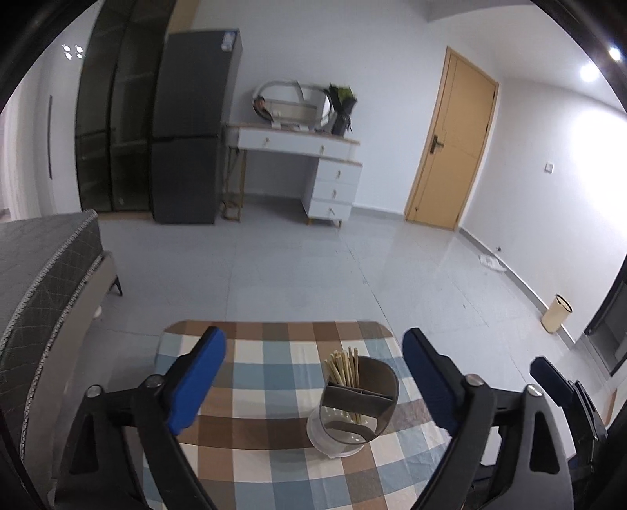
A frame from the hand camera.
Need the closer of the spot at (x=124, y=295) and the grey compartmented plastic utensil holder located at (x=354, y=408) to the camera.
grey compartmented plastic utensil holder located at (x=354, y=408)

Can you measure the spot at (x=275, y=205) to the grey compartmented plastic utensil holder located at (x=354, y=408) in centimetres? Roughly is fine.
199

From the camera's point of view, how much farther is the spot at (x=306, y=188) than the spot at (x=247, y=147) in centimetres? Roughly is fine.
55

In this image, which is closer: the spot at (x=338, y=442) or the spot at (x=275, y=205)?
spot at (x=338, y=442)

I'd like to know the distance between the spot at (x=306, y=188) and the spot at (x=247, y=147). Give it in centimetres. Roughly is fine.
68

